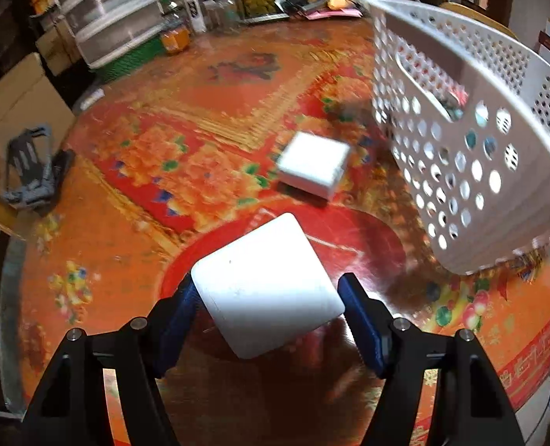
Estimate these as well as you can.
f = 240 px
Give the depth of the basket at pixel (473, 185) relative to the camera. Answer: As far as I can tell, the basket at pixel (473, 185) is 3.2 inches from the camera.
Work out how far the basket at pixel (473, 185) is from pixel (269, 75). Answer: A string stretched from the basket at pixel (473, 185) to pixel (269, 75) would measure 11.5 inches.
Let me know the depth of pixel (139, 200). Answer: In camera coordinates, pixel (139, 200) has a depth of 8.2 inches.
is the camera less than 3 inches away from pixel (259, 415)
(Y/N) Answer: N
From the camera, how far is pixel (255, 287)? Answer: From the lens, pixel (255, 287) is about 4.0 inches away.
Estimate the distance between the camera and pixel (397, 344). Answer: Relative to the camera, pixel (397, 344) sits at a depth of 2.6 inches.
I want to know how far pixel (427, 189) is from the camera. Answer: The picture puts pixel (427, 189) at a depth of 5.0 inches.
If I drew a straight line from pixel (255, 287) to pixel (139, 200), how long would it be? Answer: Measured point to point, pixel (255, 287) and pixel (139, 200) are 6.8 inches apart.
